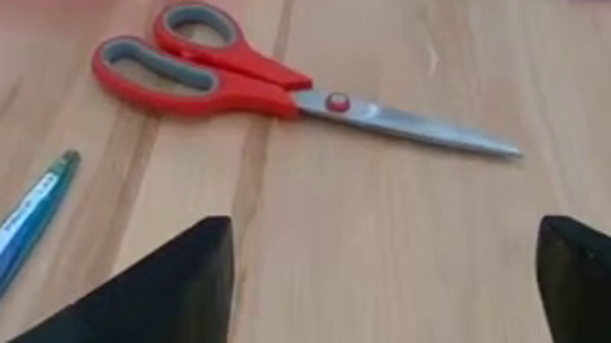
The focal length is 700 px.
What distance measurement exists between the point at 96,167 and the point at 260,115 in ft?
0.238

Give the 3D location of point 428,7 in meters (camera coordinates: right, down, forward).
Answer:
(0.066, -0.088, 0.368)

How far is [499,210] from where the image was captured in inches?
10.77

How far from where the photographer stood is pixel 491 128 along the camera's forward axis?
0.305 metres

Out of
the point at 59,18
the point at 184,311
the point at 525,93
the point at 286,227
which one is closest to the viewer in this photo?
the point at 184,311

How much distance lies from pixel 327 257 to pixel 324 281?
0.034 feet

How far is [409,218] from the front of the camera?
27.0 cm

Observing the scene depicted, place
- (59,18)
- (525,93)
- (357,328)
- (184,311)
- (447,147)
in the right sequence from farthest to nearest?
1. (59,18)
2. (525,93)
3. (447,147)
4. (357,328)
5. (184,311)

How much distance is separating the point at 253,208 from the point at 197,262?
184 mm

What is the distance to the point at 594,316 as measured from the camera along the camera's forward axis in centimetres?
8.9

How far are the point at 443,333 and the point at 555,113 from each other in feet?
0.424

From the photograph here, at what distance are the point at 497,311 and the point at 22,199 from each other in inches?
7.02

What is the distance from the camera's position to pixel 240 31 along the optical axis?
13.31 inches

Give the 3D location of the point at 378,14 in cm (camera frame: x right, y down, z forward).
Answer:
(3.9, -8.3, 36.2)

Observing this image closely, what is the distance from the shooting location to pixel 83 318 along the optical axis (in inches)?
2.84

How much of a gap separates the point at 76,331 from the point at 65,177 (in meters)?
0.220

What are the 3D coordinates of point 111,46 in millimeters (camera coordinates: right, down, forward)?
(-91, -59, 325)

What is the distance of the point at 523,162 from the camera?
29.1 cm

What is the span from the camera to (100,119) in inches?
11.95

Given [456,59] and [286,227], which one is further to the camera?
[456,59]

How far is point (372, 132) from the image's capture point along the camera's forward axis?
11.86 inches

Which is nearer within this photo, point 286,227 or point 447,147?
point 286,227
